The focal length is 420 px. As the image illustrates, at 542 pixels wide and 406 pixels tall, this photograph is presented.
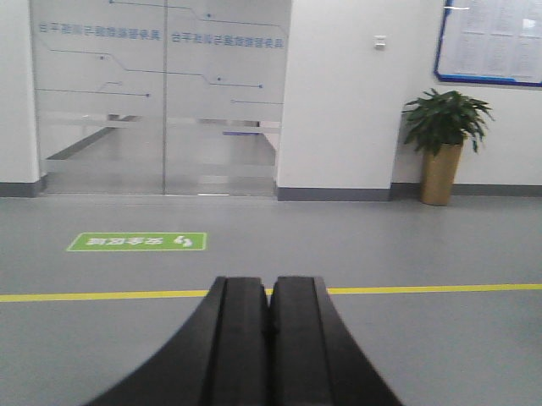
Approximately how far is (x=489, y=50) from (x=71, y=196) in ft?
11.893

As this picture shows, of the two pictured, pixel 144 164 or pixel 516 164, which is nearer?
pixel 144 164

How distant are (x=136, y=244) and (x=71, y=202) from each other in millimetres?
965

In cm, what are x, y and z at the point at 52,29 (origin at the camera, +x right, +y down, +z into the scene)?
(-149.9, -110.5, 294.8)

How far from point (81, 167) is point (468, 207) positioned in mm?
3134

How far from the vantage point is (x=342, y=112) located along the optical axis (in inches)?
129.99

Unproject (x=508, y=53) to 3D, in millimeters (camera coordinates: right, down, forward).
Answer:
(2093, -1126, 3581)

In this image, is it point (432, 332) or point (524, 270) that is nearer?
point (432, 332)

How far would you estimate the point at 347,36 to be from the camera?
3.162 m

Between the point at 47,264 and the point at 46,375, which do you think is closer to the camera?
the point at 46,375

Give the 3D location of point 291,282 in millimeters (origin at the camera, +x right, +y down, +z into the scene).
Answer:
(9, 31, 130)

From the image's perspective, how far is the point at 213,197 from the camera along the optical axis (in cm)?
335.7

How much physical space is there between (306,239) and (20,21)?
96.00 inches

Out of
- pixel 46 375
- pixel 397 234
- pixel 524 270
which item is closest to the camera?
pixel 46 375

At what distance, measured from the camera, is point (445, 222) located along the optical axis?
311.4 cm

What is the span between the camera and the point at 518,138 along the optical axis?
378.1 centimetres

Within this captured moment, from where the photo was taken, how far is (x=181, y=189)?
3.338 m

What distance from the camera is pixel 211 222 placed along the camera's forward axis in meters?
2.814

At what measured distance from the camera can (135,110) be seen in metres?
3.144

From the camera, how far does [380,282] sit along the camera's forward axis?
2146 mm

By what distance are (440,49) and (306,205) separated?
1.740 meters

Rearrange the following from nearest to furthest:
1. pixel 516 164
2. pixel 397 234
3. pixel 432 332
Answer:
pixel 432 332 → pixel 397 234 → pixel 516 164

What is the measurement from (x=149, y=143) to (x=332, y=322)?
10.688 ft
